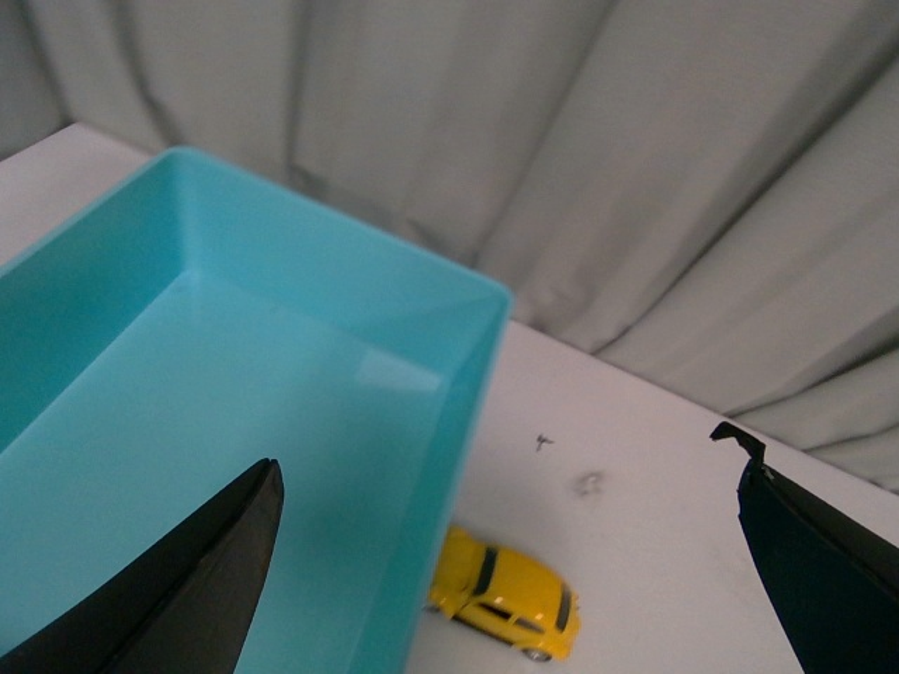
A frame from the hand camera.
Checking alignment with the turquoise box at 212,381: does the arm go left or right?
Left.
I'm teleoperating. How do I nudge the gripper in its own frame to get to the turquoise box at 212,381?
Left 0.169 meters; down 0.141 meters; forward 0.239 meters.
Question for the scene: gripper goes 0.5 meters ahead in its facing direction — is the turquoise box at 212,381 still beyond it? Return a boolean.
False
